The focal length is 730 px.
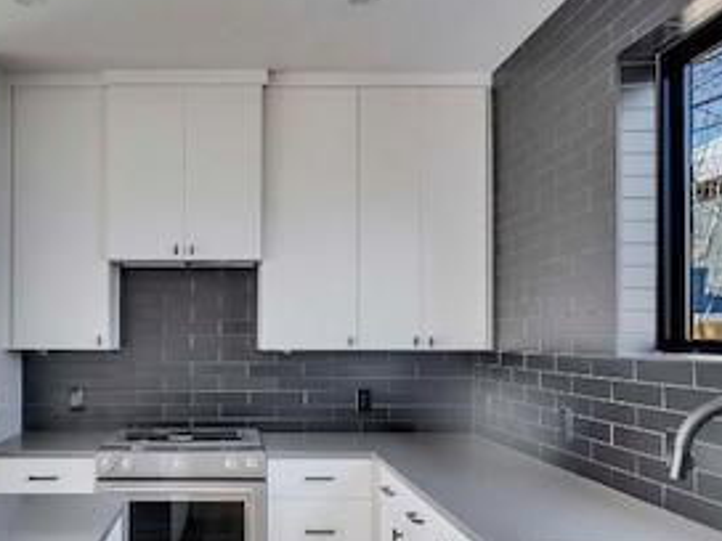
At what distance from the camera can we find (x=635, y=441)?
235 cm

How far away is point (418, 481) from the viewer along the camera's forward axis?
2483 millimetres

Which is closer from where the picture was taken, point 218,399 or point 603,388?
point 603,388

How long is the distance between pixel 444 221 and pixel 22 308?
80.0 inches

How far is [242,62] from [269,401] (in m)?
1.65

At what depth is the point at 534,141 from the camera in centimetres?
323

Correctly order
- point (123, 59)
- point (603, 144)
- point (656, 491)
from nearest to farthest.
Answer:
point (656, 491)
point (603, 144)
point (123, 59)

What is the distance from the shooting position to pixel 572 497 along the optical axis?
2.33 metres

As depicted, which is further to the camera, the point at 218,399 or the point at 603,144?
the point at 218,399

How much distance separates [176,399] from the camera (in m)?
3.59

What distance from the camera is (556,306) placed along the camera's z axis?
297 cm

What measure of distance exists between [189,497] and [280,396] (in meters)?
0.86

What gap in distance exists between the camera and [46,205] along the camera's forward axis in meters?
3.25

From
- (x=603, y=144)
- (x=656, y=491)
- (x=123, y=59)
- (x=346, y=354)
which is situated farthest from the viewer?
(x=346, y=354)

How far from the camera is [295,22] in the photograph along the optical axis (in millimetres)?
2952

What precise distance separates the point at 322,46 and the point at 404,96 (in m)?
0.57

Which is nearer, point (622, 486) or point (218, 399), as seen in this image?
point (622, 486)

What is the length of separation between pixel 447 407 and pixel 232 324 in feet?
3.89

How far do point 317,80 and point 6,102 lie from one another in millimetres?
1454

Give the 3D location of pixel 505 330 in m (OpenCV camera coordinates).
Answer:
(0.62, 0.29, 3.48)

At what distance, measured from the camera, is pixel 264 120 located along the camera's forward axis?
3.48 m

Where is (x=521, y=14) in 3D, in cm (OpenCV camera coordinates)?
(57, -97, 307)

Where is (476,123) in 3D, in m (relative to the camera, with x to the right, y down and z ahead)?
(0.50, -0.68, 3.69)
